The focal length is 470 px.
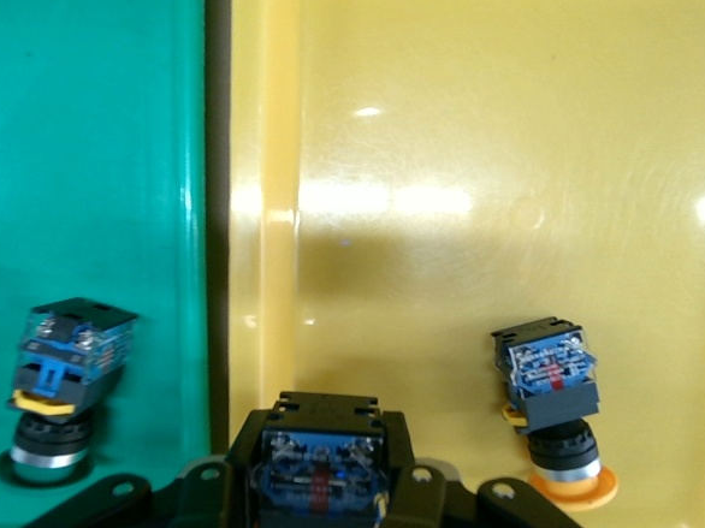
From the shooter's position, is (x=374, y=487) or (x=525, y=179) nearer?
(x=374, y=487)

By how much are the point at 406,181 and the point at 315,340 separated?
0.087m

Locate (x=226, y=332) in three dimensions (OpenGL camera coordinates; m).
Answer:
(-0.058, -0.032, -0.214)

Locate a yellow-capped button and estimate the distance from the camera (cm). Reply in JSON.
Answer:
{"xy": [323, 466], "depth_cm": 13.2}

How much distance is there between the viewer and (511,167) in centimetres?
21.7

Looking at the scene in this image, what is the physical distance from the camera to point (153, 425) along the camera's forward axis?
226 mm

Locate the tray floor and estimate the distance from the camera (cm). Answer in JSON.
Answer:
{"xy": [478, 161], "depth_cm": 21.7}

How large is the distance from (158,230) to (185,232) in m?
0.031

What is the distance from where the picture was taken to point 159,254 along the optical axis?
219 millimetres

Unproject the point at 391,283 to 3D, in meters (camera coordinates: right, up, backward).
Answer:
(0.019, -0.009, -0.221)

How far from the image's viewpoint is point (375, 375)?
0.737ft

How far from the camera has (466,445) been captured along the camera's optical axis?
0.229 m

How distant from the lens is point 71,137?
21.5cm

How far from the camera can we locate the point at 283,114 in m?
0.202

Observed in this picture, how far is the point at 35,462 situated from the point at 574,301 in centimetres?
25.3

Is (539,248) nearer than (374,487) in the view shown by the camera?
No

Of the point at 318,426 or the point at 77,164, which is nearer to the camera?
the point at 318,426

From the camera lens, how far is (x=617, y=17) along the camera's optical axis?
0.694 ft

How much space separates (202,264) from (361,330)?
0.079m
